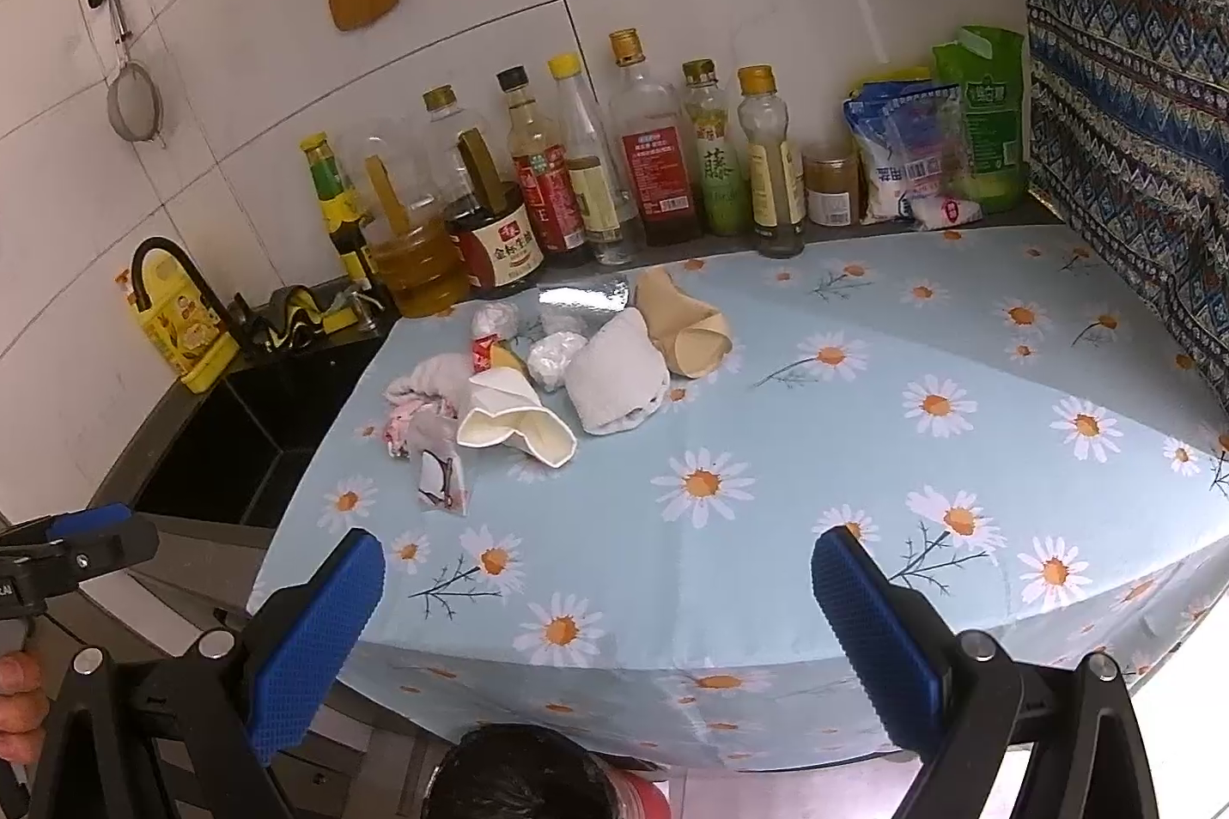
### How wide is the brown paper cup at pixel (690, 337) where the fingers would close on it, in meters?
About 0.052 m

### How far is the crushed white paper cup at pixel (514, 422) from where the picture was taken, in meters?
About 0.357 m

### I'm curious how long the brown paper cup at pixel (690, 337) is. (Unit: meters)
About 0.094 m

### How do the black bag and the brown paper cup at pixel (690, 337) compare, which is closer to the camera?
The brown paper cup

